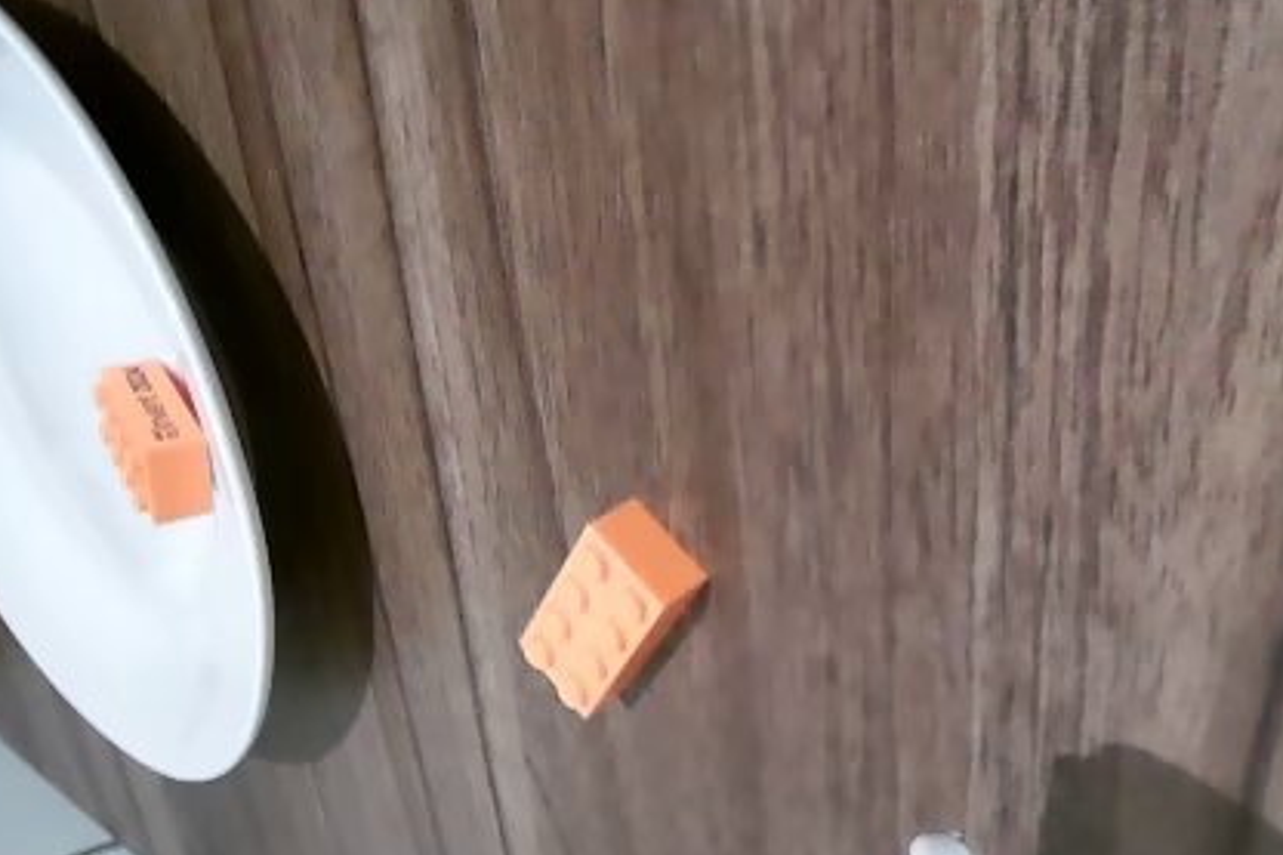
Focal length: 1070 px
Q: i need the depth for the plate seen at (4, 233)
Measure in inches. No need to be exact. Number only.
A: 11
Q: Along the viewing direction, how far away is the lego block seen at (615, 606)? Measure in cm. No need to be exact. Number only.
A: 16
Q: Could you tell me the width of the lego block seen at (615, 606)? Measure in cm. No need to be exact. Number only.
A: 2
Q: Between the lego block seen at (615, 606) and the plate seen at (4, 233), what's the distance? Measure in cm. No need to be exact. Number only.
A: 22
